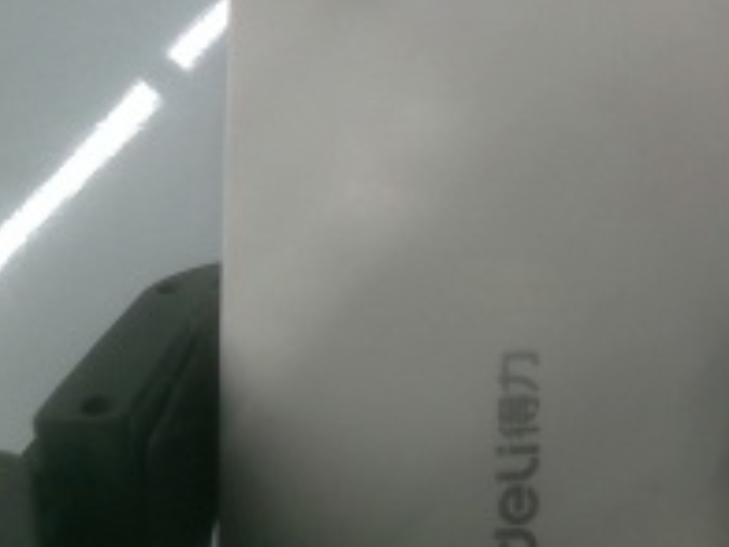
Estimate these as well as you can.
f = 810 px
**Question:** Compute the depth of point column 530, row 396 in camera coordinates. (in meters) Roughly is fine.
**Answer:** Approximately 0.08 m.

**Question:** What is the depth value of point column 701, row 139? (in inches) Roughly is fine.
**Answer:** Roughly 3 in from the viewpoint.

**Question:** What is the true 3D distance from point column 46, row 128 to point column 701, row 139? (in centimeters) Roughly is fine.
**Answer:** Straight line: 10 cm.

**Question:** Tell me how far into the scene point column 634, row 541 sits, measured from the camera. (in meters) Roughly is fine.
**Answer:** Somewhere near 0.08 m.

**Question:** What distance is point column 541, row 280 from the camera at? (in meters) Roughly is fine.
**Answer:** Depth: 0.08 m.

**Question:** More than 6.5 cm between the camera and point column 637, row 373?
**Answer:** Yes

